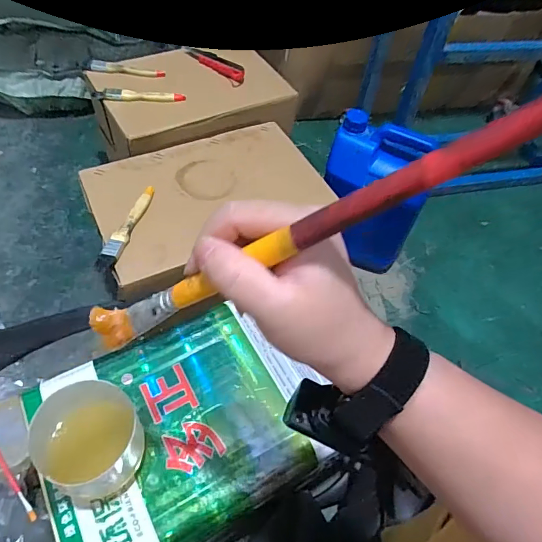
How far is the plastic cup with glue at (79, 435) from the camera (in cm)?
40.6
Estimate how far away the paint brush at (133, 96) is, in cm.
78.7
